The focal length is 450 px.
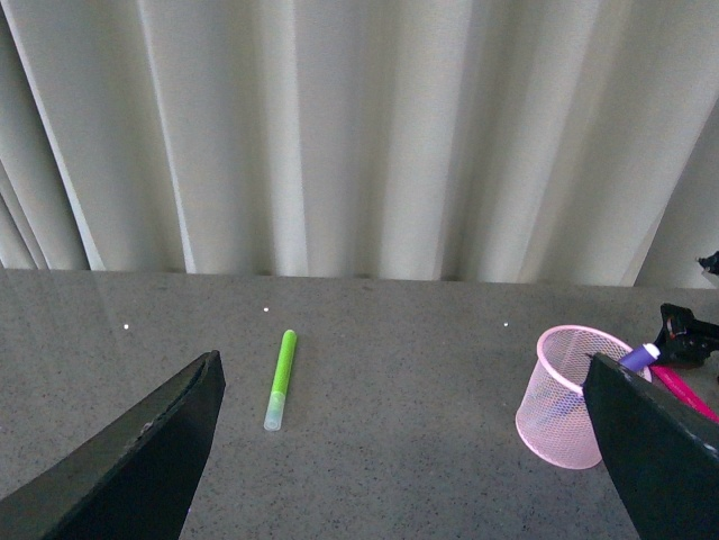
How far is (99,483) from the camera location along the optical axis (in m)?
0.062

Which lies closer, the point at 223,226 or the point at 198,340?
the point at 198,340

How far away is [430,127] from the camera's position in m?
0.526

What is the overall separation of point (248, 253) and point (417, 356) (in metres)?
0.309

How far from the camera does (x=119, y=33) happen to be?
509mm

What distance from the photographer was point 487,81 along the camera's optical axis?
539 mm

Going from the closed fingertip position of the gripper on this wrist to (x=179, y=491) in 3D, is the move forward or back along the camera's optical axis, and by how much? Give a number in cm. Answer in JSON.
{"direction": "back", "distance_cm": 2.0}

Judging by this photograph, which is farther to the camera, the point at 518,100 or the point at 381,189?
the point at 381,189

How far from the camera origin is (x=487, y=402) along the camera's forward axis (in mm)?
459

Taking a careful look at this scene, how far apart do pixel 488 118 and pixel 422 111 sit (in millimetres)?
104

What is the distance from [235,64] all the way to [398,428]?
0.445m

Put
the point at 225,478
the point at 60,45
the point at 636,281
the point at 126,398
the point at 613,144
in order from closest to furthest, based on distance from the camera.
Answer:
the point at 225,478 < the point at 126,398 < the point at 60,45 < the point at 613,144 < the point at 636,281

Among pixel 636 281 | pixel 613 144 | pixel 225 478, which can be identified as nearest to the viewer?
pixel 225 478

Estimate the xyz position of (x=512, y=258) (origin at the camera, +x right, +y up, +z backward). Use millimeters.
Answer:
(218, 26, -635)

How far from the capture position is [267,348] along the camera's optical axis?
0.515 m

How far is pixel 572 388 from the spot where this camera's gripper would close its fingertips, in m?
0.303

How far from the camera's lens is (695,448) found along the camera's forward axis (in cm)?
7.1

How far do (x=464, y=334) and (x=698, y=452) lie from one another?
48.9 cm

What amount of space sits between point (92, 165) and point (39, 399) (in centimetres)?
29.3

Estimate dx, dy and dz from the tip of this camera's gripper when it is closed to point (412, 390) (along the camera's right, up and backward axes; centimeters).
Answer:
(4.7, -9.8, -36.6)

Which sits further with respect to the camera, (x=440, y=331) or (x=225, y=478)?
(x=440, y=331)

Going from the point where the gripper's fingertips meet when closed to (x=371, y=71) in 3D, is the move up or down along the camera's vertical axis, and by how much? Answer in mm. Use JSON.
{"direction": "up", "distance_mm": 259}

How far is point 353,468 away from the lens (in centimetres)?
38.8

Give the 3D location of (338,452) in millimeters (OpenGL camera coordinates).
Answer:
(-18, -157, -400)

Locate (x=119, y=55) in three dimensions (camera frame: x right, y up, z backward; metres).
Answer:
(-0.282, 0.260, -0.522)

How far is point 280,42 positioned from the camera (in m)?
0.482

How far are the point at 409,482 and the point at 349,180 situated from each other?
14.58 inches
